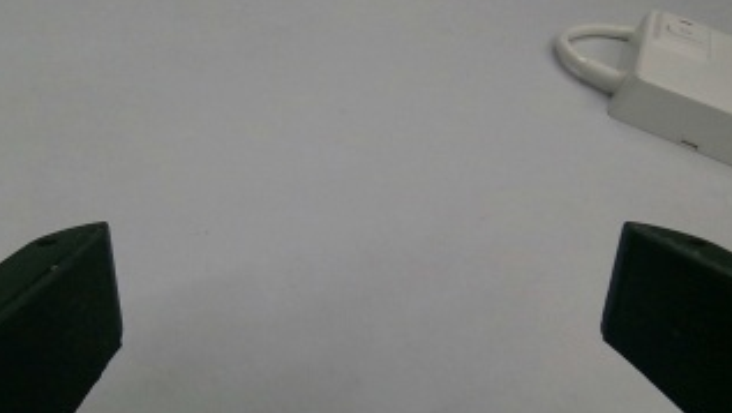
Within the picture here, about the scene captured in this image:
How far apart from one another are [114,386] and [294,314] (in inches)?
2.19

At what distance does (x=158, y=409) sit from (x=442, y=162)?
147 millimetres

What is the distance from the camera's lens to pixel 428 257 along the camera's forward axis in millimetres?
184

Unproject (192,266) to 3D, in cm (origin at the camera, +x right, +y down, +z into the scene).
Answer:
(-5.7, 2.0, 16.0)

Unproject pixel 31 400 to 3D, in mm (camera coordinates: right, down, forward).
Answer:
(-45, 26, 63)

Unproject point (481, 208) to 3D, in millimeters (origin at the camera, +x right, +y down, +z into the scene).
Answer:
(46, 1, 206)

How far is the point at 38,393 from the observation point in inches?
2.54

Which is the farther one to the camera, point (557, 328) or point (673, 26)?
point (673, 26)

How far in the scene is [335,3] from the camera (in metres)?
0.294

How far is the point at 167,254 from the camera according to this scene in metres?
0.161

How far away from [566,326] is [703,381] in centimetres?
10.4

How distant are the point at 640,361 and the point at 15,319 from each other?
0.096 m

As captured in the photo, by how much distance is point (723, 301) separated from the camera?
73 millimetres

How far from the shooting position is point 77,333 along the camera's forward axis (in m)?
0.074

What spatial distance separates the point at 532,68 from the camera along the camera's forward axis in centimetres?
28.8

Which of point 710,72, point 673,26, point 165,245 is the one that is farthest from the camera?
point 673,26

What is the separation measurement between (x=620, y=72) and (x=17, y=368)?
0.293 metres

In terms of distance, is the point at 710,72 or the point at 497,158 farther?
the point at 710,72

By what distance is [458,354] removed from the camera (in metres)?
0.160

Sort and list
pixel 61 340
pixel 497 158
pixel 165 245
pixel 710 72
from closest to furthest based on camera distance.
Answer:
pixel 61 340 < pixel 165 245 < pixel 497 158 < pixel 710 72

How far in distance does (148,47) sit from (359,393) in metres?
0.187

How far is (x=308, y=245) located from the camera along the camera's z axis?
17.6 cm

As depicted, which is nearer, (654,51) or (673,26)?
(654,51)
